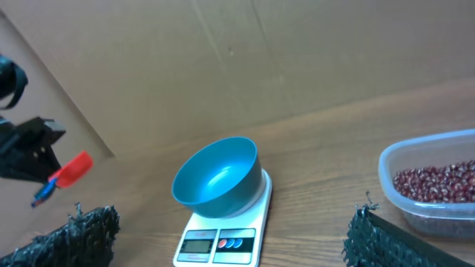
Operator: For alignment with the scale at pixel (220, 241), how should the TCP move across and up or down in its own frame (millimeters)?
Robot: 27 left, 253 down
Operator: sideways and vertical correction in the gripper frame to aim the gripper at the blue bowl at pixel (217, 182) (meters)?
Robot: 0.040 left, 0.225 down
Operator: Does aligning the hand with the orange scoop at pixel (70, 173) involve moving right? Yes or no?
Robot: No.
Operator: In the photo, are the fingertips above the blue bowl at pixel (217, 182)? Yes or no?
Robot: No.
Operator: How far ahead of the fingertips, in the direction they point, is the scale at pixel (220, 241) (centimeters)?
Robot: 21.0
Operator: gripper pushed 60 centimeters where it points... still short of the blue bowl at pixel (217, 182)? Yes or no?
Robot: No.
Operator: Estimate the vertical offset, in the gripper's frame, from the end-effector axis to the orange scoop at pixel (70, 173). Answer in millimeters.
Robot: 135 down
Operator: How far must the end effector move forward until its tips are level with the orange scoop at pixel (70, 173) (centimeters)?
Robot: 22.8
